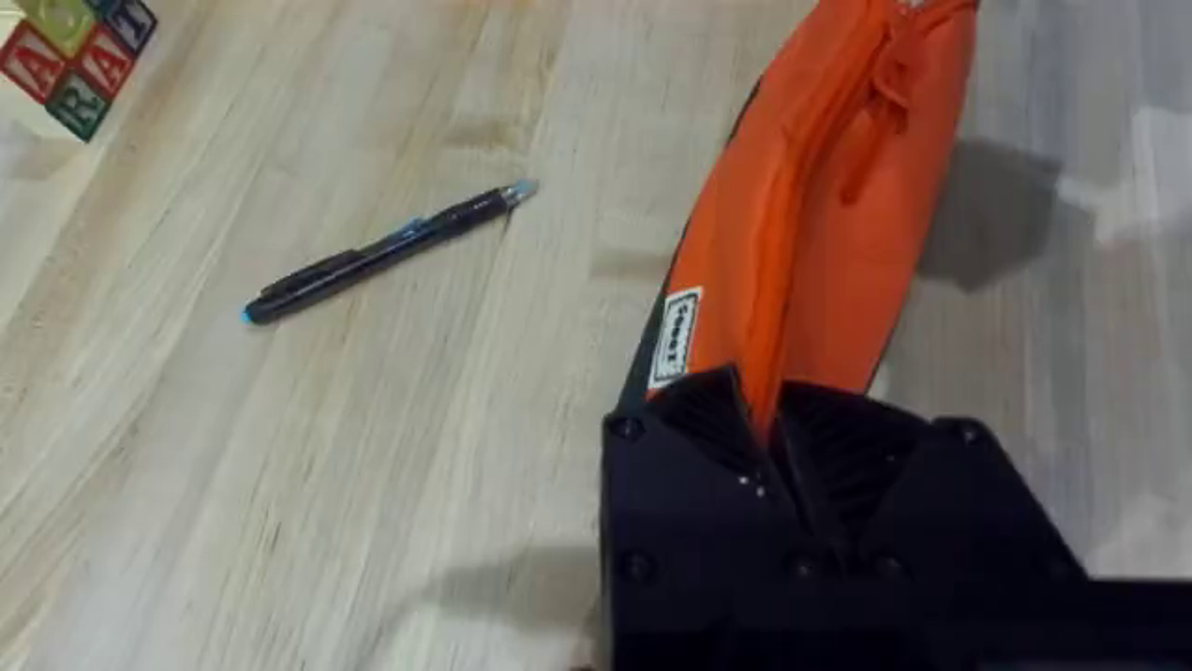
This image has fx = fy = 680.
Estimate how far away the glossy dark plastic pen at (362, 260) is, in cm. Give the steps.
True size ≈ 14.6 cm
Opposite edges: (242, 316), (533, 182)
Apparent size = √((533 − 242)² + (316 − 182)²) = 320 px
Depth = focal length × true size ÷ apparent size = 680 × 14.6 ÷ 320 = 31.0 cm
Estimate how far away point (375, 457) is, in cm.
28.1
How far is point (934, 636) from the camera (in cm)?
8.8
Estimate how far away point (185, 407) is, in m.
0.30
